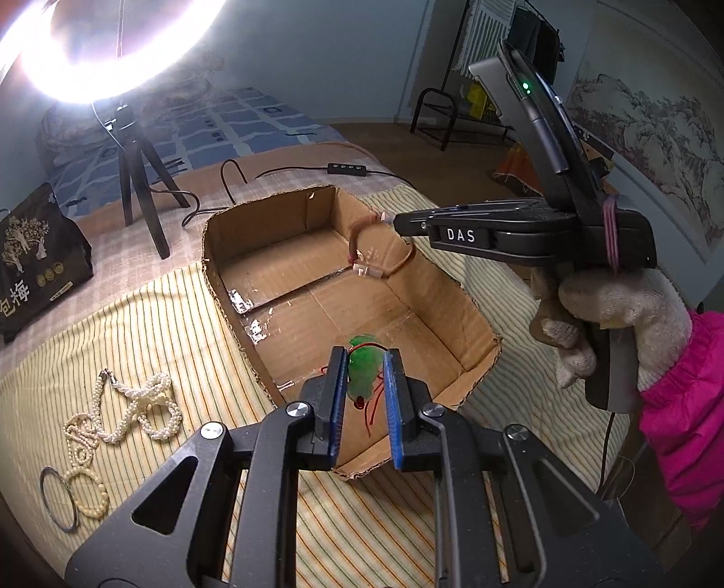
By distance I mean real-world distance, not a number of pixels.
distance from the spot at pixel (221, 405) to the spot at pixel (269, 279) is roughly 14.0 cm
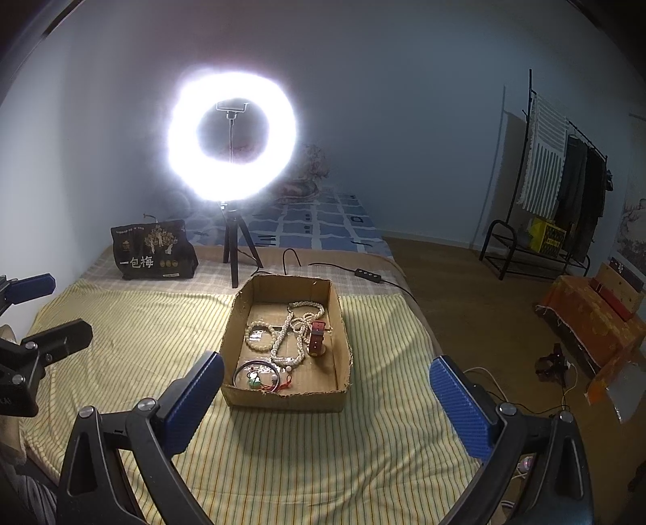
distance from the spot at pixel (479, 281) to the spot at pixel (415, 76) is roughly 156.5 cm
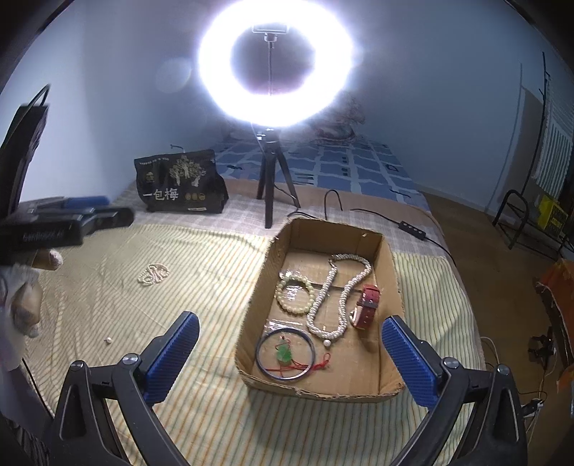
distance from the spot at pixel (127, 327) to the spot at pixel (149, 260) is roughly 15.3 cm
